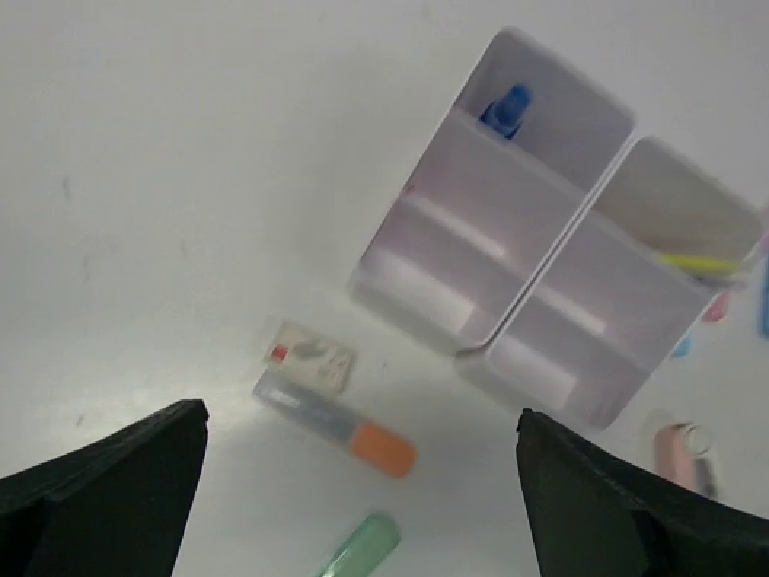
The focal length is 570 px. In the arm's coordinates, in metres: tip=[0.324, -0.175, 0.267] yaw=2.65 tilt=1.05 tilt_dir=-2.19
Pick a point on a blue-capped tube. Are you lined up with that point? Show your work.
Blue-capped tube: at (506, 110)
Where the gripper would land if lowered straight down: (298, 434)
Gap right in the image ≈ 0.100 m
Gap up in the image ≈ 0.174 m
Image right, in the arm's axes = (cos(yaw), sin(yaw)) = (cos(2.65), sin(2.65)) = (-0.882, 0.472)
Image up, in the arm's axes = (-sin(yaw), cos(yaw)) = (-0.472, -0.882)
Move = gap right · image right + gap up · image up = 0.100 · (-0.882, 0.472) + 0.174 · (-0.472, -0.882) = (-0.170, -0.106) m
Goal = tip + move = (0.324, -0.175) + (-0.170, -0.106) = (0.154, -0.281) m
Distance to move = √((-0.170)² + (-0.106)²) = 0.200 m
Lined up (within 0.02 m)? 0.200 ≥ 0.02, so no
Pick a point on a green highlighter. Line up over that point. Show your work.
Green highlighter: at (348, 570)
Where the gripper would land if lowered straight down: (298, 434)
Gap right in the image ≈ 0.036 m
Gap up in the image ≈ -0.091 m
Image right, in the arm's axes = (cos(yaw), sin(yaw)) = (cos(2.65), sin(2.65)) = (-0.882, 0.472)
Image up, in the arm's axes = (-sin(yaw), cos(yaw)) = (-0.472, -0.882)
Move = gap right · image right + gap up · image up = 0.036 · (-0.882, 0.472) + (-0.091) · (-0.472, -0.882) = (0.011, 0.097) m
Goal = tip + move = (0.324, -0.175) + (0.011, 0.097) = (0.335, -0.078) m
Distance to move = √(0.011² + 0.097²) = 0.098 m
Lined up already (within 0.02 m)? 0.098 ≥ 0.02, so no
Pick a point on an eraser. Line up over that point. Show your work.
Eraser: at (310, 354)
Where the gripper would land if lowered straight down: (298, 434)
Gap right in the image ≈ 0.006 m
Gap up in the image ≈ 0.052 m
Image right, in the arm's axes = (cos(yaw), sin(yaw)) = (cos(2.65), sin(2.65)) = (-0.882, 0.472)
Image up, in the arm's axes = (-sin(yaw), cos(yaw)) = (-0.472, -0.882)
Move = gap right · image right + gap up · image up = 0.006 · (-0.882, 0.472) + 0.052 · (-0.472, -0.882) = (-0.030, -0.043) m
Goal = tip + move = (0.324, -0.175) + (-0.030, -0.043) = (0.294, -0.218) m
Distance to move = √((-0.030)² + (-0.043)²) = 0.052 m
Lined up already (within 0.02 m)? 0.052 ≥ 0.02, so no
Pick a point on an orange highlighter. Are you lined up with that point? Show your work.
Orange highlighter: at (379, 448)
Where the gripper would land if lowered straight down: (298, 434)
Gap right in the image ≈ 0.053 m
Gap up in the image ≈ -0.009 m
Image right, in the arm's axes = (cos(yaw), sin(yaw)) = (cos(2.65), sin(2.65)) = (-0.882, 0.472)
Image up, in the arm's axes = (-sin(yaw), cos(yaw)) = (-0.472, -0.882)
Move = gap right · image right + gap up · image up = 0.053 · (-0.882, 0.472) + (-0.009) · (-0.472, -0.882) = (-0.042, 0.033) m
Goal = tip + move = (0.324, -0.175) + (-0.042, 0.033) = (0.282, -0.142) m
Distance to move = √((-0.042)² + 0.033²) = 0.053 m
Lined up (within 0.02 m)? 0.053 ≥ 0.02, so no
